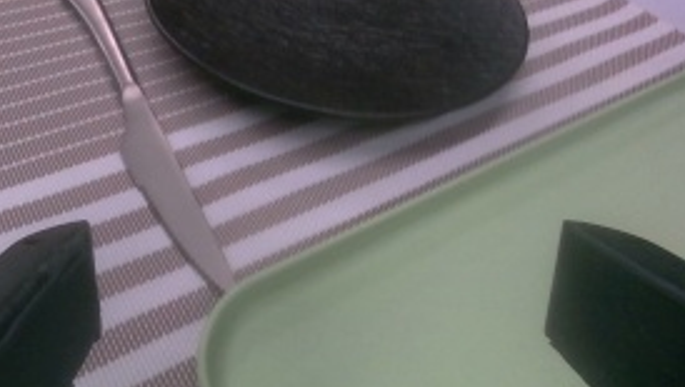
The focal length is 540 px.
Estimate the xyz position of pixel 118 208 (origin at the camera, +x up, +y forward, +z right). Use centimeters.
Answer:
(-0.6, 20.8, -9.0)

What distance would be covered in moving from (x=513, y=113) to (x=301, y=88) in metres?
0.114

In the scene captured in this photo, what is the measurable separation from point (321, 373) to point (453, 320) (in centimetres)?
5.4

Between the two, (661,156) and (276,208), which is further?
(661,156)

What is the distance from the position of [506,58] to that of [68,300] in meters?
0.259

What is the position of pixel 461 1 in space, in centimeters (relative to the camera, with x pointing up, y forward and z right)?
(11.1, 32.9, 6.7)

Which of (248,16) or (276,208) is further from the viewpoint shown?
(248,16)

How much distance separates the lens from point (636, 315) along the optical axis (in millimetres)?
82

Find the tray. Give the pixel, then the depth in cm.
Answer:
(518,325), 20.8 cm

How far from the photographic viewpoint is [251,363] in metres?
0.175

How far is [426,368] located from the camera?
189mm

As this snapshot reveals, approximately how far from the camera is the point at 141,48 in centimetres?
27.7

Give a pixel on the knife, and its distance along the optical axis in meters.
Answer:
(153, 151), 0.228 meters

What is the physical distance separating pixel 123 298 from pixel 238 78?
10.9 cm

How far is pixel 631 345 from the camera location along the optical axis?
0.082m

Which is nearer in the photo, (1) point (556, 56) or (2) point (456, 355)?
(2) point (456, 355)

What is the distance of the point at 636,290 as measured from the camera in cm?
8.2

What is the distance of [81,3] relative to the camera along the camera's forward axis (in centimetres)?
28.5

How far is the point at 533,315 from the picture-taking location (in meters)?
0.212
